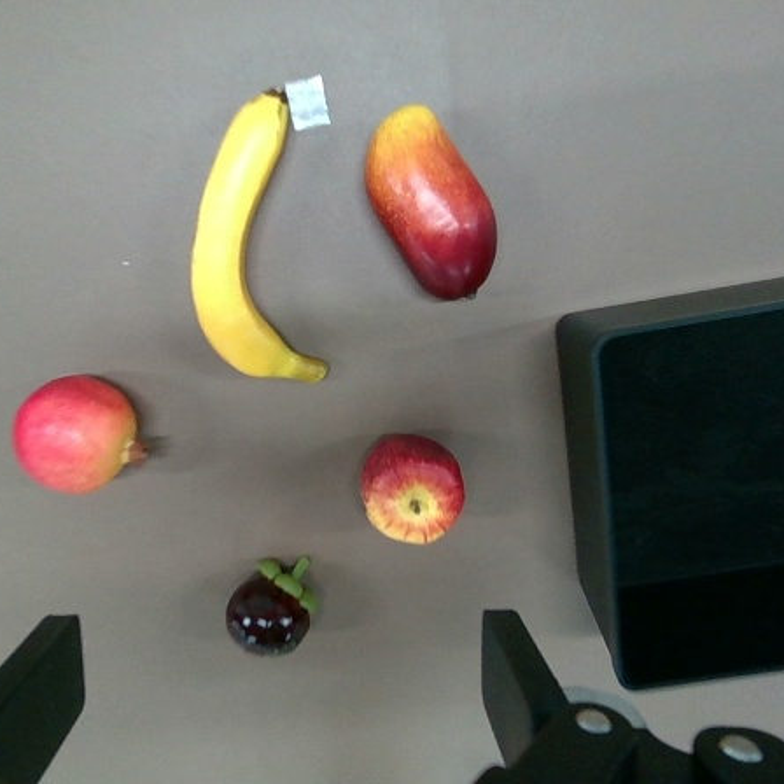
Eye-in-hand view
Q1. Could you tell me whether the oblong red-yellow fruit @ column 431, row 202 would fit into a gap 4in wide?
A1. Yes.

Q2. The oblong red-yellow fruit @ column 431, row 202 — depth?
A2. 15.7in or so.

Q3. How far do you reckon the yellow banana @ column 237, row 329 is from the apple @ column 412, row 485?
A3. Best guess: 6.0in.

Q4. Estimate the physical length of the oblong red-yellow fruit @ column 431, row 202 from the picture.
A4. Probably 4.5in.

